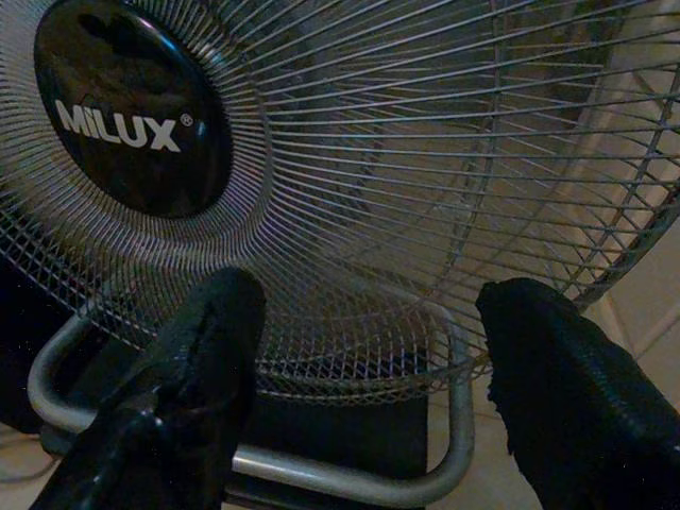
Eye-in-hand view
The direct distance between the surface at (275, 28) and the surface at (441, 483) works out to 32.9 cm.
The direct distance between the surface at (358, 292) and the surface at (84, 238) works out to 16.3 cm.
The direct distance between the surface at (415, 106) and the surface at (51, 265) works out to 25.1 cm.
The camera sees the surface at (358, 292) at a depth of 22.1 cm.
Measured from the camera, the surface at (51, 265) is 27.4 cm away.
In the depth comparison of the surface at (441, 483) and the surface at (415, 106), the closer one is the surface at (415, 106).
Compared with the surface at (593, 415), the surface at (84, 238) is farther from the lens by 18.7 cm.
